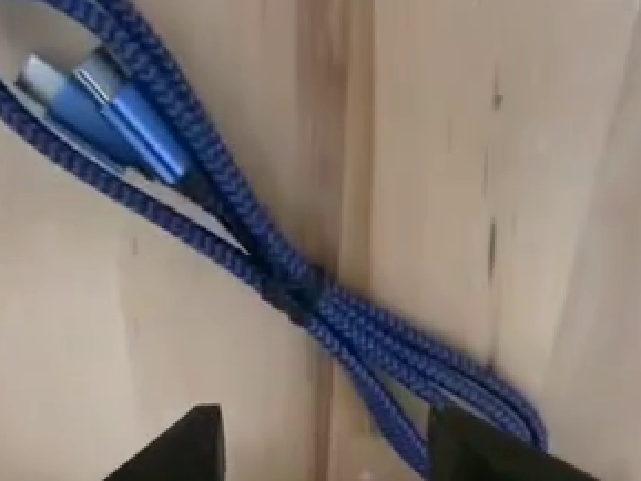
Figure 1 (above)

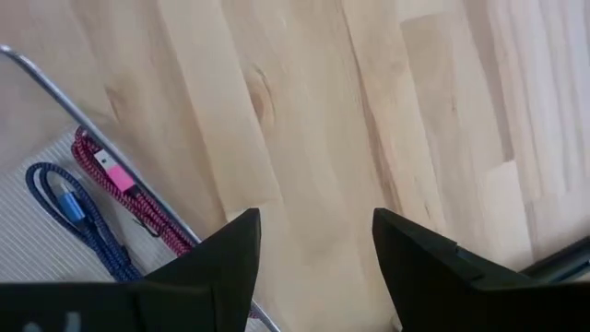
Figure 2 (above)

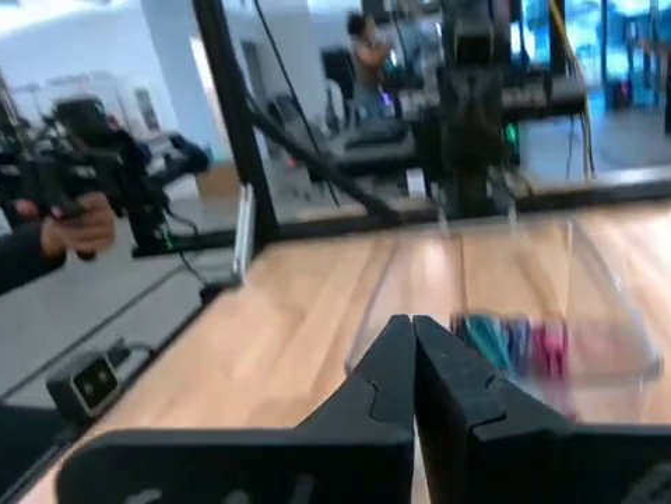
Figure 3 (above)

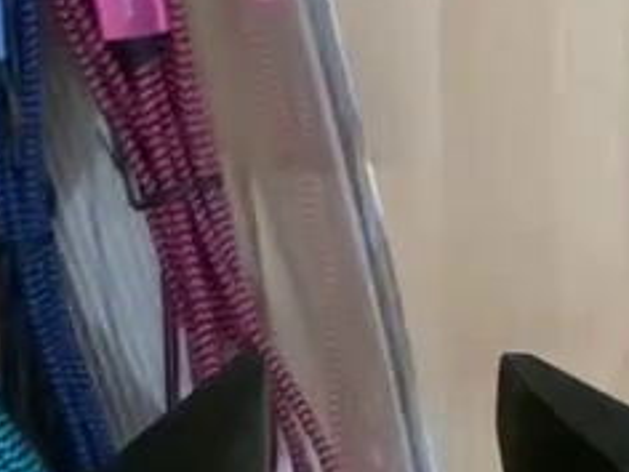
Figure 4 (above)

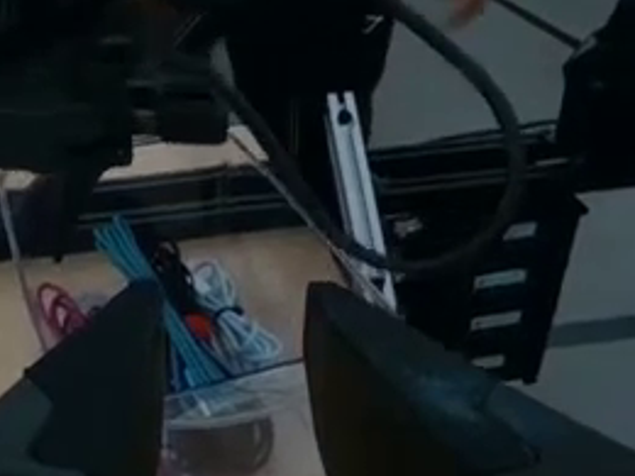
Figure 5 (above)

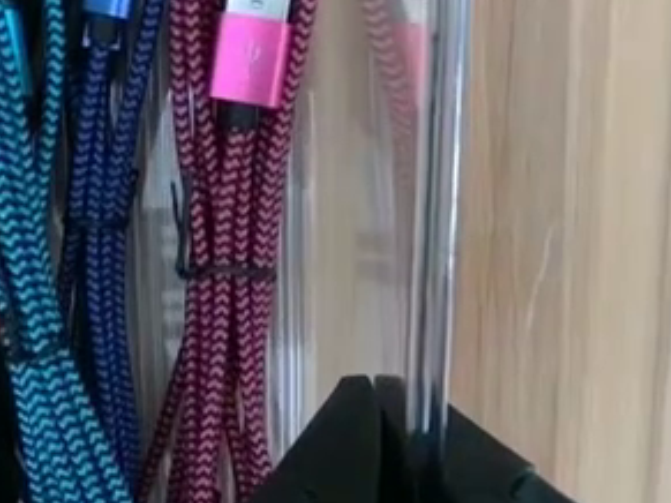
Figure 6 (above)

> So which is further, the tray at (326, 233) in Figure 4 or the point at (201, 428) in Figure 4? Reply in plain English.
Of the tray at (326, 233) in Figure 4 and the point at (201, 428) in Figure 4, the more distant from the viewpoint is the tray at (326, 233) in Figure 4.
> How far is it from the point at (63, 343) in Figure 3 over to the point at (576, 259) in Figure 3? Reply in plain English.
The direct distance between the point at (63, 343) in Figure 3 and the point at (576, 259) in Figure 3 works out to 295.0 cm.
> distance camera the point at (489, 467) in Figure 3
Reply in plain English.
The camera's distance to the point at (489, 467) in Figure 3 comes out to 5.5 cm.
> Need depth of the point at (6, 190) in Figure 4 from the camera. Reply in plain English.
Looking through the camera, the point at (6, 190) in Figure 4 is about 18.7 cm away.
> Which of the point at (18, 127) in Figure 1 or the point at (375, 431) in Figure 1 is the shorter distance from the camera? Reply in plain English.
For the point at (18, 127) in Figure 1 versus the point at (375, 431) in Figure 1, closer to the camera is the point at (18, 127) in Figure 1.
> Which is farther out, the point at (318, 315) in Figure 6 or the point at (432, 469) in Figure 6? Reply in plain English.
Between the point at (318, 315) in Figure 6 and the point at (432, 469) in Figure 6, the more distant from the lens is the point at (318, 315) in Figure 6.
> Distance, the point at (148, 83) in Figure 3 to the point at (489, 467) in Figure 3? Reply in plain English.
The distance of the point at (148, 83) in Figure 3 from the point at (489, 467) in Figure 3 is about 525.6 cm.
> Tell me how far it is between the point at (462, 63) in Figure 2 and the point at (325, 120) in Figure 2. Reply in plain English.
The Euclidean distance from the point at (462, 63) in Figure 2 to the point at (325, 120) in Figure 2 measures 14.2 cm.
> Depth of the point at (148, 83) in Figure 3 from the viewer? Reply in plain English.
The z-distance from the camera to the point at (148, 83) in Figure 3 is 466.4 cm.
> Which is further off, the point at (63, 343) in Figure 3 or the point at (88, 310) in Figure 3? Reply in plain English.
Between the point at (63, 343) in Figure 3 and the point at (88, 310) in Figure 3, the one lying at greater depth is the point at (88, 310) in Figure 3.
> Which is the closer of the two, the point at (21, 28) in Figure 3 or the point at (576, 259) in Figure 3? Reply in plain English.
Of the two, the point at (21, 28) in Figure 3 and the point at (576, 259) in Figure 3, the one nearest the camera is the point at (576, 259) in Figure 3.
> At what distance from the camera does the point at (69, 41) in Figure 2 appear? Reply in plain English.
Looking through the camera, the point at (69, 41) in Figure 2 is about 19.2 cm away.
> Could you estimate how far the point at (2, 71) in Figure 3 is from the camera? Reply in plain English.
Seen from the camera, the point at (2, 71) in Figure 3 lies at a depth of 450.8 cm.
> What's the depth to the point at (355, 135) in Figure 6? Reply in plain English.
The point at (355, 135) in Figure 6 has a depth from the camera of 17.2 cm.
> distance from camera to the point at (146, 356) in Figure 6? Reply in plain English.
The camera sees the point at (146, 356) in Figure 6 at a depth of 17.5 cm.
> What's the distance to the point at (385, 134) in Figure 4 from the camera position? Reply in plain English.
From the lens, the point at (385, 134) in Figure 4 is about 20.8 cm away.
